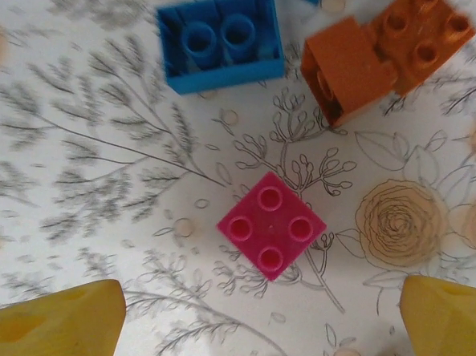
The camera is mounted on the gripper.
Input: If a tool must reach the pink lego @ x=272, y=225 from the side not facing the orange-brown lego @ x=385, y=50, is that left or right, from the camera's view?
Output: left
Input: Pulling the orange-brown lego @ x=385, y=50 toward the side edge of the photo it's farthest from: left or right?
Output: left
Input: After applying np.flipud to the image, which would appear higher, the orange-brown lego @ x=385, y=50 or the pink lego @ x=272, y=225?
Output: the pink lego
